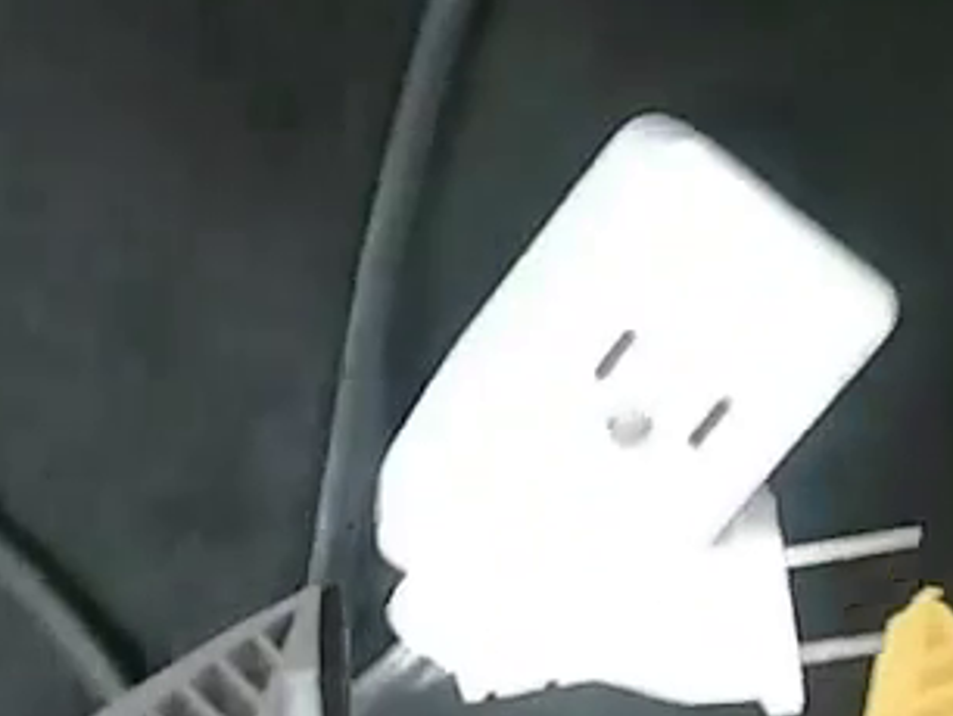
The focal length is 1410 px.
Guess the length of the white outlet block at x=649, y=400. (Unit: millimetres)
Roughly 49 millimetres.

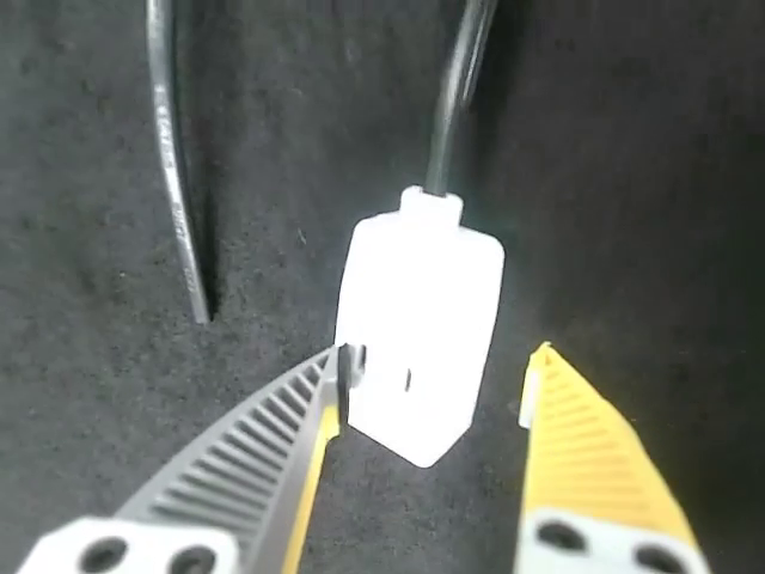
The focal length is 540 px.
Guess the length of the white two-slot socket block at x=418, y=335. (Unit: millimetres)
Roughly 53 millimetres.

